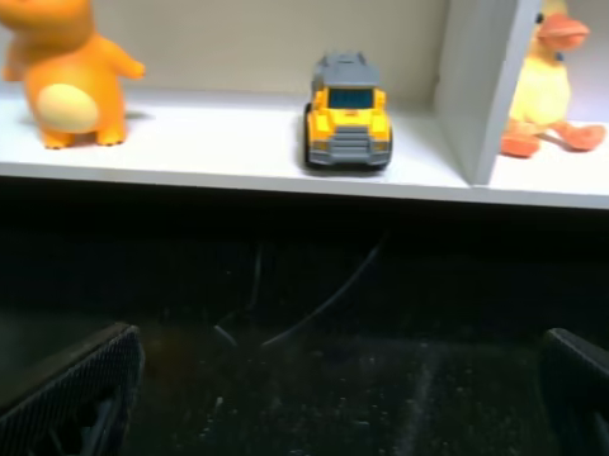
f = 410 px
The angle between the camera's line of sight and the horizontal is 35°.
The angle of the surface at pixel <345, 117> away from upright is 65°.
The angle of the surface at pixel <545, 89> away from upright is 26°.
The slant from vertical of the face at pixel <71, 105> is 1°.
